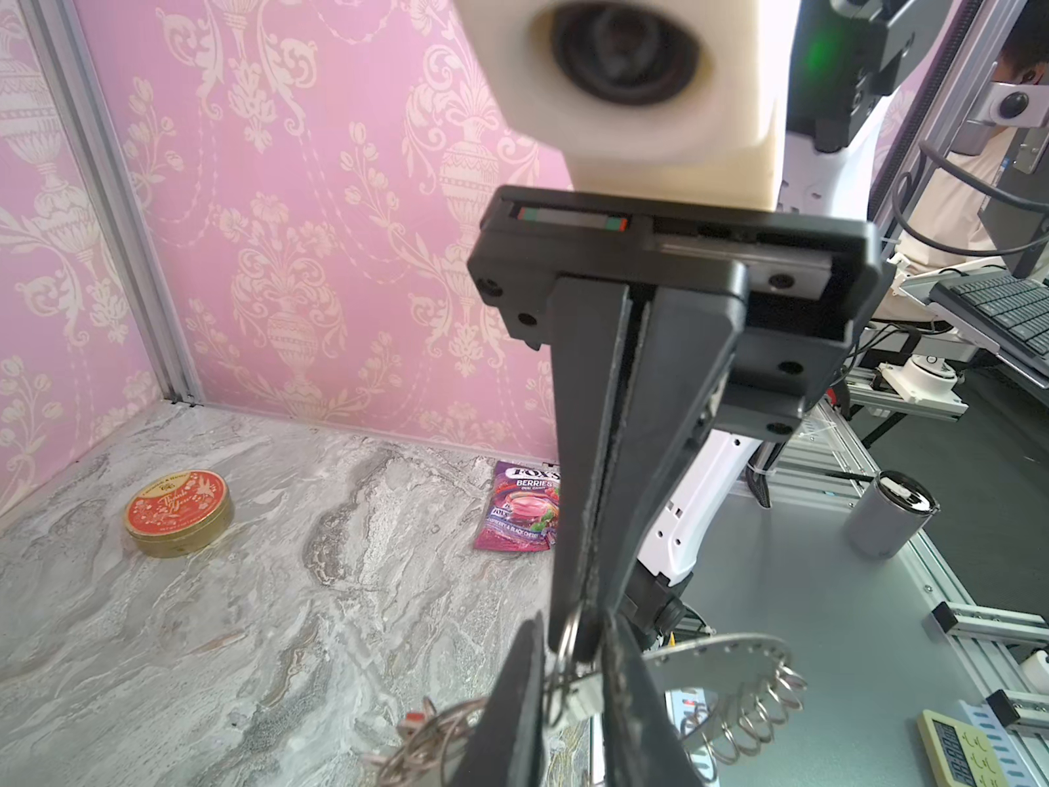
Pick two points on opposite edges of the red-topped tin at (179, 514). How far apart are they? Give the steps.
Real size ≈ 10.3 cm
Edge pixels: (164, 476), (193, 551)
Apparent size = √((193 - 164)² + (551 - 476)²) = 80 px
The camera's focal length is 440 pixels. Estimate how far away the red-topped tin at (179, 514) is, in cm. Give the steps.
Distance = focal length · real size / apparent size = 440 · 10.3 / 80 = 56.6 cm
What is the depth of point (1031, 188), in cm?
43.0
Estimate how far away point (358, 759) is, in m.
0.411
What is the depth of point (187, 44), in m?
0.522
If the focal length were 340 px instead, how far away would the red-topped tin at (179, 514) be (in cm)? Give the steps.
Distance = focal length · real size / apparent size = 340 · 10.3 / 80 = 43.8 cm
